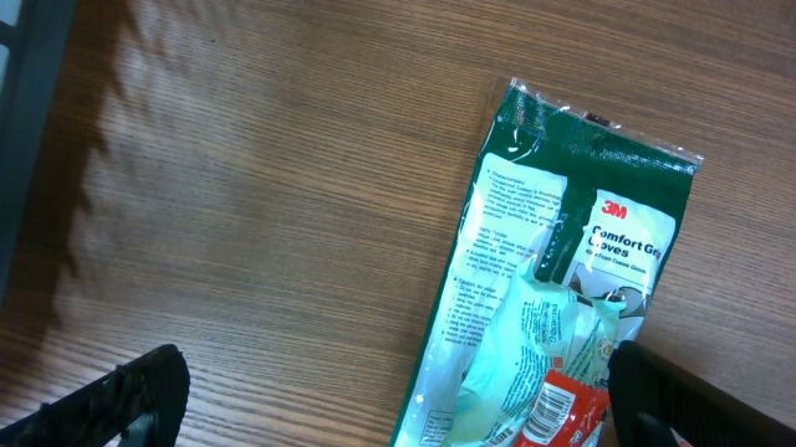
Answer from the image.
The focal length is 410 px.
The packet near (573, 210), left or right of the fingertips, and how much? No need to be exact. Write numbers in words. right eleven centimetres
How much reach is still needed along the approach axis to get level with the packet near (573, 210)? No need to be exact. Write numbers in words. fifteen centimetres
